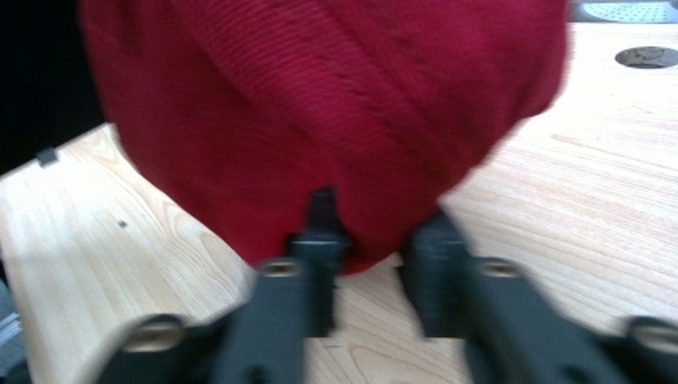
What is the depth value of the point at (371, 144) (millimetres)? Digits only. 67
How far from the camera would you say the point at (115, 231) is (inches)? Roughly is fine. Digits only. 12
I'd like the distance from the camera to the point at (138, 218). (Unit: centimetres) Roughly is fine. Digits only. 31
